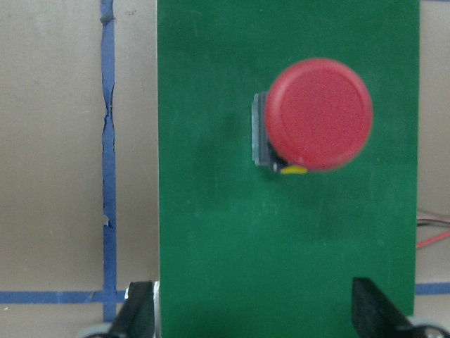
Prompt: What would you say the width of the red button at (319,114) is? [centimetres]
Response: ~4.4 centimetres

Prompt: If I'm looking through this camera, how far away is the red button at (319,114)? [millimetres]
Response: ~133 millimetres

